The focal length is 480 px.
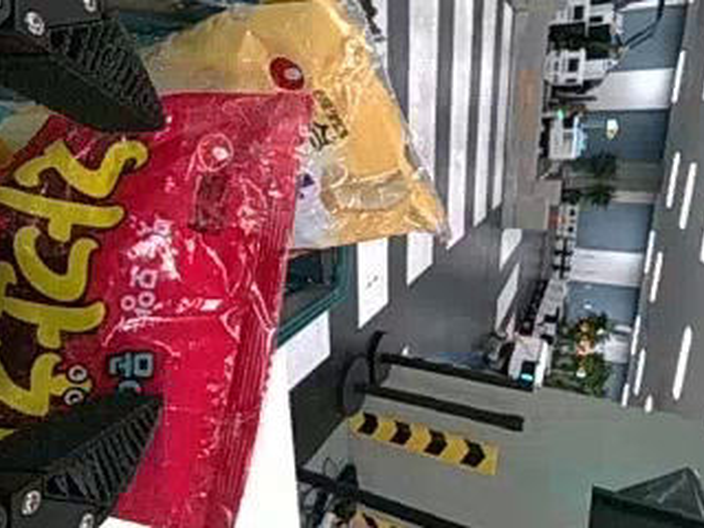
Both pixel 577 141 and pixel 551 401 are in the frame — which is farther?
pixel 577 141

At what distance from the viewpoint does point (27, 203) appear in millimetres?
204

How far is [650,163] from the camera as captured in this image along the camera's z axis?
9.60 meters

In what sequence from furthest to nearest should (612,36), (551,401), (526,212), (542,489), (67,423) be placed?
(612,36) → (526,212) → (551,401) → (542,489) → (67,423)

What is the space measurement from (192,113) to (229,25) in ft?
0.25

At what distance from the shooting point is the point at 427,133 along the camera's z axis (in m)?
3.32

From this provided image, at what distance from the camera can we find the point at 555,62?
7755 mm

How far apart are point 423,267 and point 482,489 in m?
1.67

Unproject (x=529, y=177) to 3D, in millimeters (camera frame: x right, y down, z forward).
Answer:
(2509, -1237, 6822)

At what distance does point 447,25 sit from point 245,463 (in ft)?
12.29

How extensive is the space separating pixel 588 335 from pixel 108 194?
10.78 m

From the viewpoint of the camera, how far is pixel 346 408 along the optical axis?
261.0cm

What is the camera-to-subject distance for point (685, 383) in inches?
281.67

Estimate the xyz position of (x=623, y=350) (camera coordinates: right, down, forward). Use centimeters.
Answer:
(577.2, 185.1, 1025.1)

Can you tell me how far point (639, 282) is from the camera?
1000.2 centimetres

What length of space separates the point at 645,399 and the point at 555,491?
8641 millimetres

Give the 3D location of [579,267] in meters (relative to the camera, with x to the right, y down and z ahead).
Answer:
(4.867, 0.069, 10.314)

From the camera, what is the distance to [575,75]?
7.91 m

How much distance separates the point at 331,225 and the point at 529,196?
682.7 cm

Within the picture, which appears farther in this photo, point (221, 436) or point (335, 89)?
point (335, 89)

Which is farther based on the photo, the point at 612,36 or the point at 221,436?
the point at 612,36

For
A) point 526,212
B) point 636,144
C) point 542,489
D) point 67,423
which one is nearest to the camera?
point 67,423

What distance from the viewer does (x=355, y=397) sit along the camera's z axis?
2.67 m
